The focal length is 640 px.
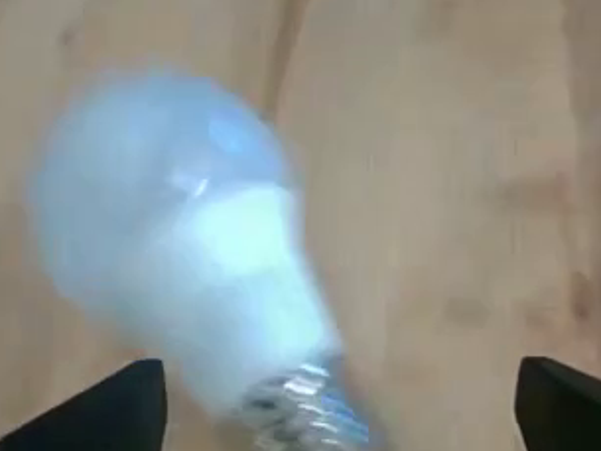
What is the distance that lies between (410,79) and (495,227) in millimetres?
56

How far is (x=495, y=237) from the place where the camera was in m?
0.152

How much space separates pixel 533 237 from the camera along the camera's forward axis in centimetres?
14.9

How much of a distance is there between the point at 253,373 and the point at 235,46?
5.23 inches

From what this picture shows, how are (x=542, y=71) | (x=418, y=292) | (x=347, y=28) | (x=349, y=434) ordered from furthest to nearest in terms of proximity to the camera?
(x=347, y=28) > (x=542, y=71) > (x=418, y=292) > (x=349, y=434)

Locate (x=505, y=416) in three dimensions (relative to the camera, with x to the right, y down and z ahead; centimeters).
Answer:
(4.2, 3.9, 12.8)

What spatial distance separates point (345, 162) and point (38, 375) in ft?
0.334

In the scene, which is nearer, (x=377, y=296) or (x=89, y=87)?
(x=377, y=296)

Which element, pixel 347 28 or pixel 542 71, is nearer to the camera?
pixel 542 71

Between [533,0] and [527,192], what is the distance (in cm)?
6.7

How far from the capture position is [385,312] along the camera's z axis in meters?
0.149

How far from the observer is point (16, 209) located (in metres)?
0.209

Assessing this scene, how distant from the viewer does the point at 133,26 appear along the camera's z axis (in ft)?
0.810

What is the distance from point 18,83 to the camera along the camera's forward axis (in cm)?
25.0

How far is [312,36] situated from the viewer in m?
0.212

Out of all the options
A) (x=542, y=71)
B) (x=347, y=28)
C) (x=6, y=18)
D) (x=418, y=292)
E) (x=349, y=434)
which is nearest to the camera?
(x=349, y=434)

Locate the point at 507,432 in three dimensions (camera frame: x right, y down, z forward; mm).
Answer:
(42, 42, 127)

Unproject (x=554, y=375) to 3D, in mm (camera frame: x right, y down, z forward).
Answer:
(38, 22, 95)

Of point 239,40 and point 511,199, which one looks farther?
point 239,40

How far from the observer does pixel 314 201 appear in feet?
0.571

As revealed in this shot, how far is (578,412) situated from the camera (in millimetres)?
86

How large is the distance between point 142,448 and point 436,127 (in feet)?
0.391
